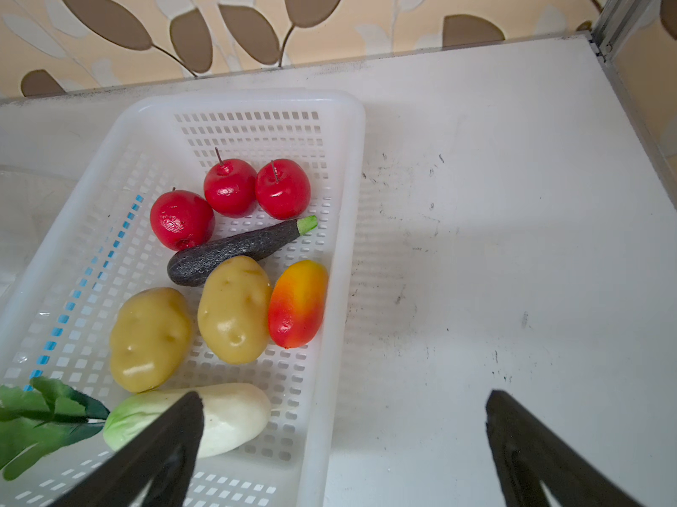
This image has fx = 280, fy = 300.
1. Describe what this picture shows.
A white perforated basket holding fake-looking fruit and vegetables sits on a scuffed white surface next to a leaf-patterned wall, with dark gripper fingers at the bottom edge.
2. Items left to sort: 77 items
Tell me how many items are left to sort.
There are 77 items left to sort.
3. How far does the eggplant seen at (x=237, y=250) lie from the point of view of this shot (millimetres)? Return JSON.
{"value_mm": 299}
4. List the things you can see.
Three red apples, a dark eggplant-like vegetable, two potatoes, a red-yellow fruit, a white radish with green leaves, a white basket, a white surface and two dark gripper fingers.
